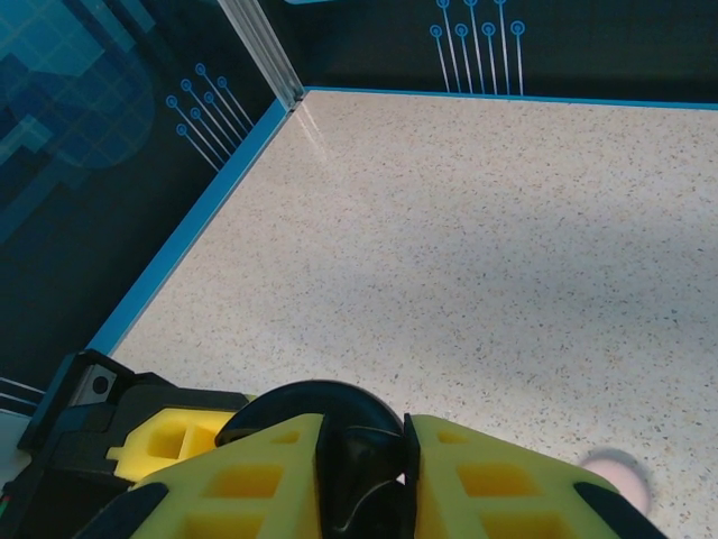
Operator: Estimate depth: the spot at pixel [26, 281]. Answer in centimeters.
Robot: 57.5
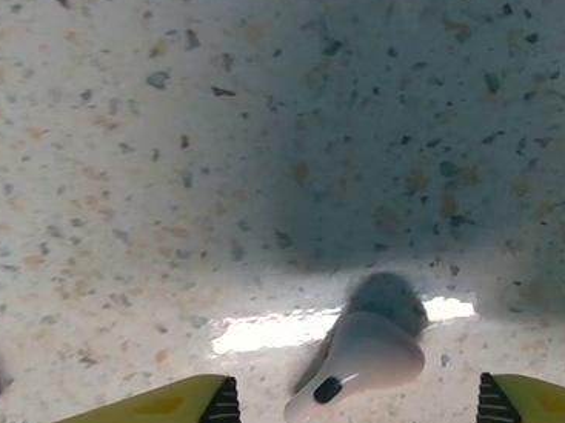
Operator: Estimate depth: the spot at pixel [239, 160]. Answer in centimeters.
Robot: 10.9
